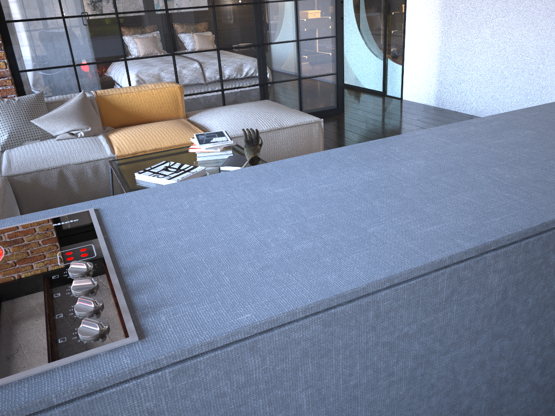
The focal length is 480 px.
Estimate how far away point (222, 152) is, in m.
2.840
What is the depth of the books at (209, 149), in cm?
284.1
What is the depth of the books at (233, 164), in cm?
262.0
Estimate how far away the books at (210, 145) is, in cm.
283.3
